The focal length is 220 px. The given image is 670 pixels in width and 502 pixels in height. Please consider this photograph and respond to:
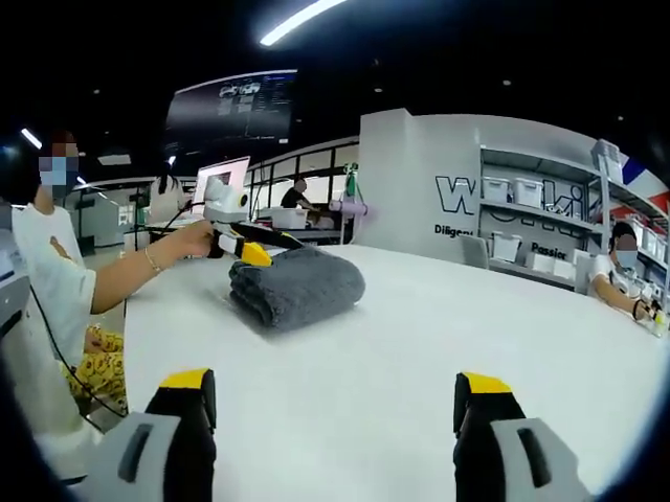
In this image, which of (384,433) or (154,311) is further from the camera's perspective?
(154,311)

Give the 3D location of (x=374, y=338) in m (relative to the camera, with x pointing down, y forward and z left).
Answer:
(0.093, 0.283, -0.051)

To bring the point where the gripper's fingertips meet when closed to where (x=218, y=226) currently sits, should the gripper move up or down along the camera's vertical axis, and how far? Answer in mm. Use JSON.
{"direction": "up", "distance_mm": 125}

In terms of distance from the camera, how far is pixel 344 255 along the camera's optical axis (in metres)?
0.938

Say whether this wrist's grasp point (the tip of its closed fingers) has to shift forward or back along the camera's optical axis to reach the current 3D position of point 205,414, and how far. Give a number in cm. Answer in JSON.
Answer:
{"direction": "back", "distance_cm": 6.1}

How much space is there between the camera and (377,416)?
0.150 m

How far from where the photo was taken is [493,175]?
1.917 m

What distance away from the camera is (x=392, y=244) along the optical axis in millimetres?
2814

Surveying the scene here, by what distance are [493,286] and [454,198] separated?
2167mm

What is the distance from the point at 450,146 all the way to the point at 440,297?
268.5 cm

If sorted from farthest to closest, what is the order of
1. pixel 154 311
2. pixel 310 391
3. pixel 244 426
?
pixel 154 311
pixel 310 391
pixel 244 426

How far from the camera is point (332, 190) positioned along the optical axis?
4001mm

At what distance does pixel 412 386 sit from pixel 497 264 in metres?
2.047

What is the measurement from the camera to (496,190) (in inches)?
62.77

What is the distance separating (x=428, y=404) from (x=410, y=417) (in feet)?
0.085

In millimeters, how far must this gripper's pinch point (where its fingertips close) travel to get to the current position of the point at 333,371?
97

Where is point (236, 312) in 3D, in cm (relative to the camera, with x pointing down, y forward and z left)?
(6.8, 32.2, 15.9)

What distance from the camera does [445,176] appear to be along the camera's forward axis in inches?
92.23

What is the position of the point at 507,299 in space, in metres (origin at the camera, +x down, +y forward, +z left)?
(0.082, 0.462, -0.463)

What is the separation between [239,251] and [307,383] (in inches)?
8.04

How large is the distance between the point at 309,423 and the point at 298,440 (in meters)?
0.020

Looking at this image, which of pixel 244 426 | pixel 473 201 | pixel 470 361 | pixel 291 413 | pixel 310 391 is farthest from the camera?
pixel 473 201

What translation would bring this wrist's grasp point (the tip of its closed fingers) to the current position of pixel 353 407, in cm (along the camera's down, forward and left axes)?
(6.2, 3.3, -0.4)

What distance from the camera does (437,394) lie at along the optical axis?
0.564ft

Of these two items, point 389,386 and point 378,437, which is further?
point 389,386

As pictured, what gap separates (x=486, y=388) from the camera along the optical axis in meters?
0.073

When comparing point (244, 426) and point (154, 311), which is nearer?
point (244, 426)
